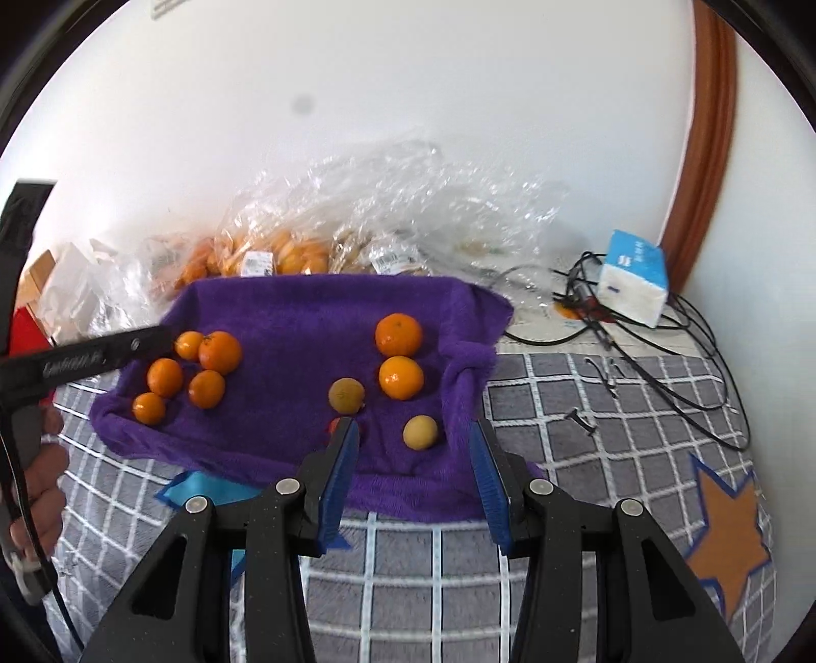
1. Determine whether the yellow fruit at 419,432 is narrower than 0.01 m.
No
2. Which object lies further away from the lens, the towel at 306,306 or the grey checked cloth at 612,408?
The towel
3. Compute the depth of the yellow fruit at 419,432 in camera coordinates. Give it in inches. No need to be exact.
8 in
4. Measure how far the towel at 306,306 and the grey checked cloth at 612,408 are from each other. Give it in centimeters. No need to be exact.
32 cm
